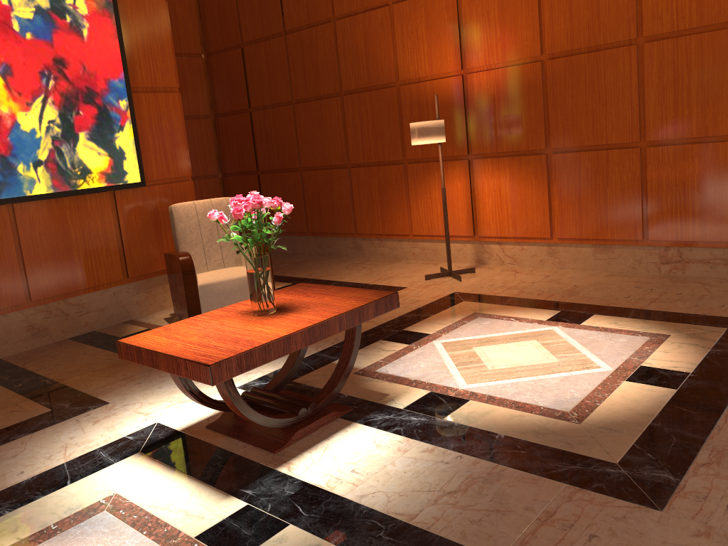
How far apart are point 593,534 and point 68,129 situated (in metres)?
4.59

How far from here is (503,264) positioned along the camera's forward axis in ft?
20.1

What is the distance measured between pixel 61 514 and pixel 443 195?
4.09 m

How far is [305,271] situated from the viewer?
686 centimetres

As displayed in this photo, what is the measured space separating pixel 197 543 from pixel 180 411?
4.09 feet

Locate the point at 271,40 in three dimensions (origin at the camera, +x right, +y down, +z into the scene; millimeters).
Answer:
(-1106, -2495, 7570)

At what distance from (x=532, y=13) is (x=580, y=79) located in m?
0.72

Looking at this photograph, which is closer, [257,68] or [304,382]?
[304,382]

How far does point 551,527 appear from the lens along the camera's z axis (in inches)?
81.3

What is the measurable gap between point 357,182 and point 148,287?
8.58 feet

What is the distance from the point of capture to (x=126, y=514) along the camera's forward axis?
2.40 metres

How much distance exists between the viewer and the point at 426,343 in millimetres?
4036

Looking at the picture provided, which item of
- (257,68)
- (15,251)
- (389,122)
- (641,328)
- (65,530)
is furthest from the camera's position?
(257,68)

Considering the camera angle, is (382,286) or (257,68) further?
(257,68)

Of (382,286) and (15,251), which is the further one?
(382,286)

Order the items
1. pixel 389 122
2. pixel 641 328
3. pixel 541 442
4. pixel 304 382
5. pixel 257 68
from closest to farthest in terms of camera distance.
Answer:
pixel 541 442
pixel 304 382
pixel 641 328
pixel 389 122
pixel 257 68

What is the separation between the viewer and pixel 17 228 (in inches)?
186

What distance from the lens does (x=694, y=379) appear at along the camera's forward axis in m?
3.08

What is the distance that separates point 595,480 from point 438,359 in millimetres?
1493

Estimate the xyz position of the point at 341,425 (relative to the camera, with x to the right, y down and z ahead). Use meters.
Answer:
(-0.11, 0.84, 2.98)

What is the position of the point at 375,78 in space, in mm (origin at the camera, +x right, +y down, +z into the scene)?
(117, -1789, 6661)

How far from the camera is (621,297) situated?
4625mm

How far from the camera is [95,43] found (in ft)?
16.6
